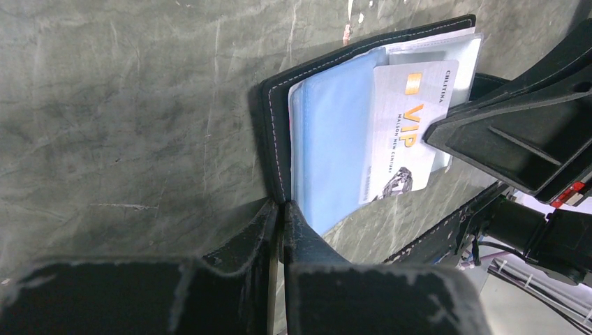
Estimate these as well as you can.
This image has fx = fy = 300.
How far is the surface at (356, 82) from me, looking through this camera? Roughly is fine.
~0.15 meters
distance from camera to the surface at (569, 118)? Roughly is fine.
~0.17 meters
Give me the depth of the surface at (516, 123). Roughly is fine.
~0.18 meters
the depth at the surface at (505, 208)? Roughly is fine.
~0.43 meters
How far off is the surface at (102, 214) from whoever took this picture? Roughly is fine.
~0.10 meters
